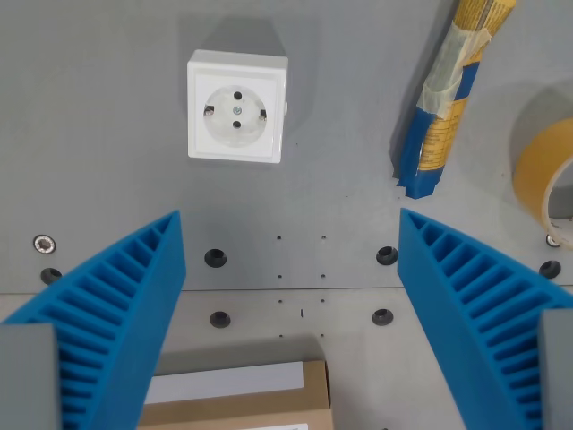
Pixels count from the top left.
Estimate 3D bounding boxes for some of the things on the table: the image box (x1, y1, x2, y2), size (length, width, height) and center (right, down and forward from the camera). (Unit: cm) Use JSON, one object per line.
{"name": "white power socket", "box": [187, 50, 287, 163], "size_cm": [6.3, 6.1, 5.1], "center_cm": [-3.2, -7.5, 36.7]}

